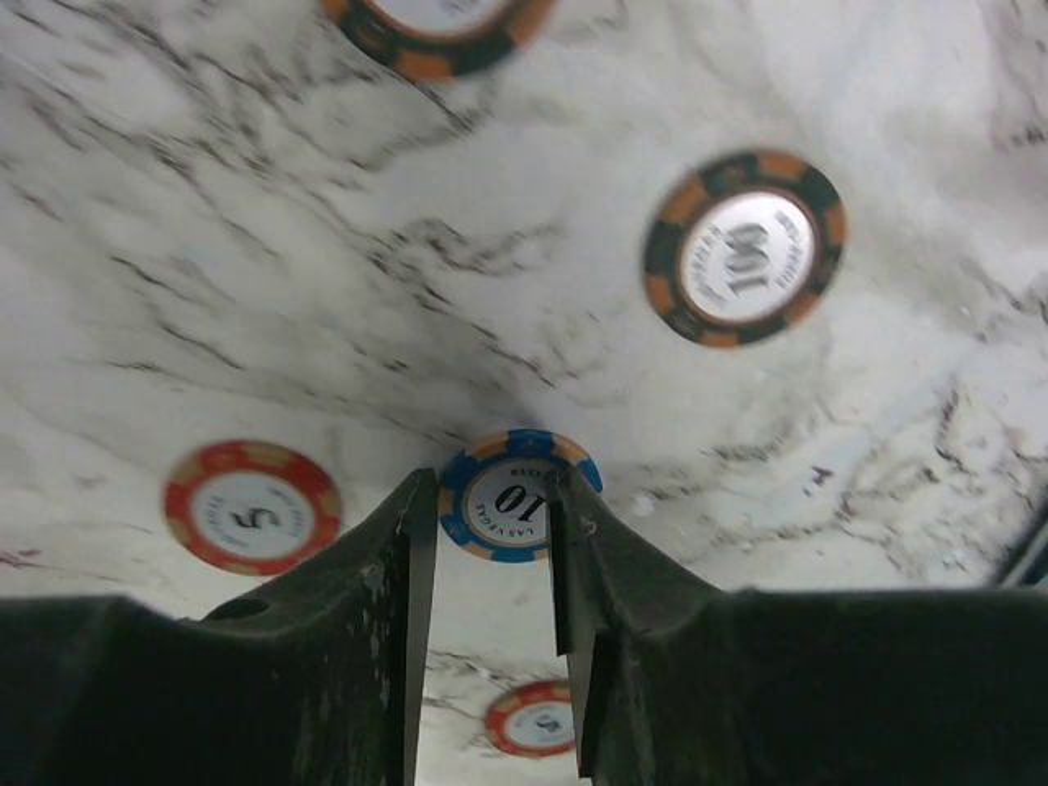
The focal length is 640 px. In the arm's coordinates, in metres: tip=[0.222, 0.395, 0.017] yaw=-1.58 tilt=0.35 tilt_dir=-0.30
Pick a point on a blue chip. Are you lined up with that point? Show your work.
Blue chip: at (521, 496)
Going straight down, the gripper lands at: (503, 476)
Error right in the image ≈ 0.004 m
Error up in the image ≈ -0.006 m
Image right, in the arm's axes = (cos(yaw), sin(yaw)) = (cos(-1.58), sin(-1.58)) = (-0.009, -1.000)
Image up, in the arm's axes = (-sin(yaw), cos(yaw)) = (1.000, -0.009)
Move = error right * image right + error up * image up = 0.004 * (-0.009, -1.000) + (-0.006) * (1.000, -0.009) = (-0.006, -0.004) m
Target = tip + move = (0.222, 0.395) + (-0.006, -0.004) = (0.216, 0.391) m
Distance to move = sqrt((-0.006)^2 + (-0.004)^2) = 0.007 m
Lined up (within 0.02 m)? 0.007 < 0.02, so yes
